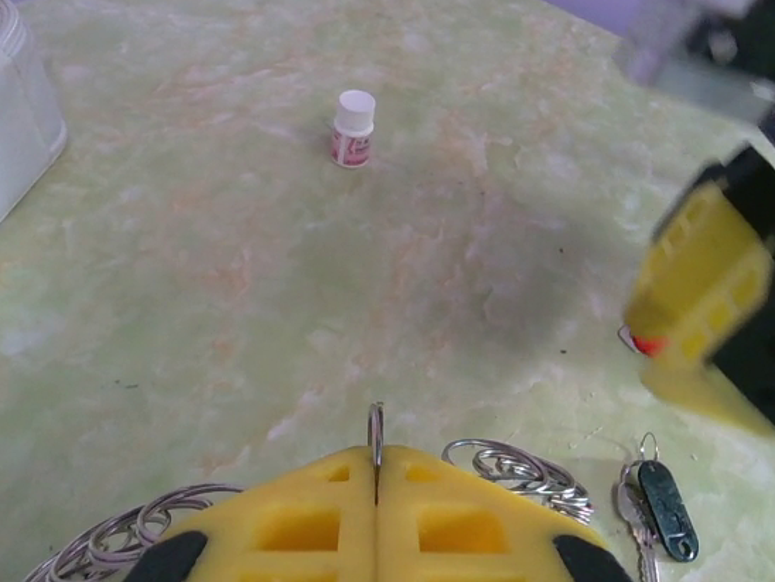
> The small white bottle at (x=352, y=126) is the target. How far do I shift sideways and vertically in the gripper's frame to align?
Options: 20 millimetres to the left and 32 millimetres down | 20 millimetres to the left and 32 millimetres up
20 millimetres to the left and 32 millimetres down
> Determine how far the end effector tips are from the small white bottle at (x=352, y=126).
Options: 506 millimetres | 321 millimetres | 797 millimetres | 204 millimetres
321 millimetres
